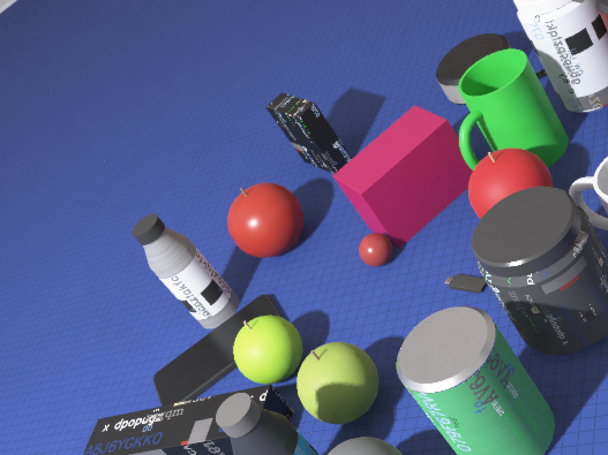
closer to camera: point (282, 81) or point (408, 416)?
a) point (408, 416)
b) point (282, 81)
a)

Tell me the distance between the box at (309, 133) and the mug at (509, 108).
a) 44.3 cm
b) 15.9 cm
c) 26.5 cm
c)

Could you estimate how far the box at (309, 133) is from the camera?
a) 512.8 cm
b) 238.1 cm
c) 51.3 cm
d) 110.6 cm
d)

What's the z-distance of the mug at (509, 108) from the camera?
a) 309.1 cm
b) 90.7 cm
c) 570.6 cm
d) 167.4 cm
b)

Compare the depth of point (537, 453) and point (436, 110). Which is farther?
a) point (537, 453)
b) point (436, 110)
b)

